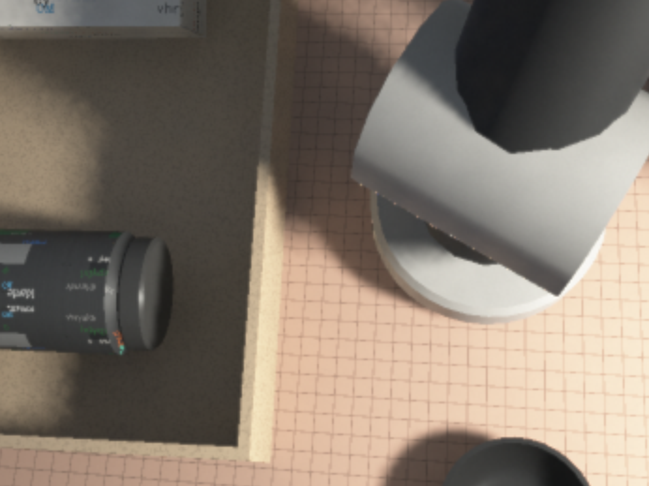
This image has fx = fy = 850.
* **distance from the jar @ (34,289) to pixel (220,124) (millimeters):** 164
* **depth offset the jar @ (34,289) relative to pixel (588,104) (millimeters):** 123
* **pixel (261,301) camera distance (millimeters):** 451
